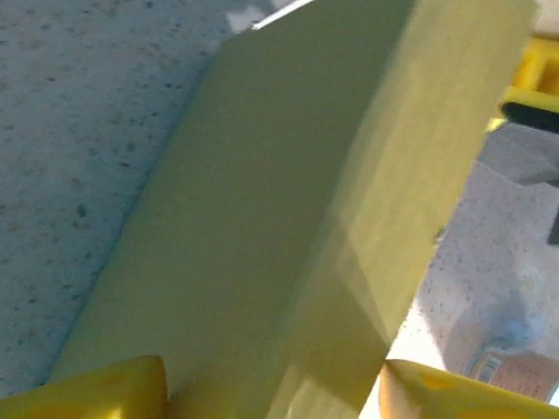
lens-to-pixel (276,101) distance: 0.118 m
pixel (100,371) depth from viewpoint: 0.079 m
pixel (556,150) camera depth: 0.127 m
pixel (407,32) distance from lens: 0.084 m
which nearer pixel (468,387) vs pixel (237,212): Pixel (468,387)
